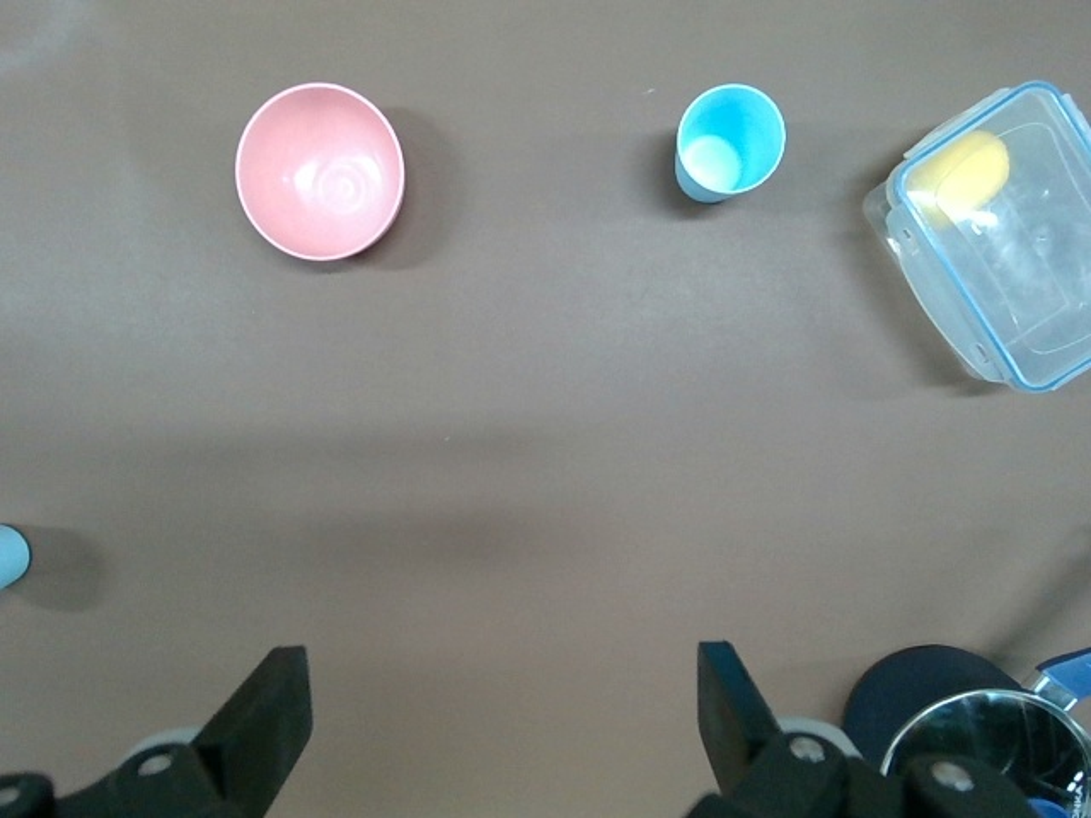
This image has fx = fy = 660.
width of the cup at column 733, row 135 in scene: 83 mm
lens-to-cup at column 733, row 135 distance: 540 mm
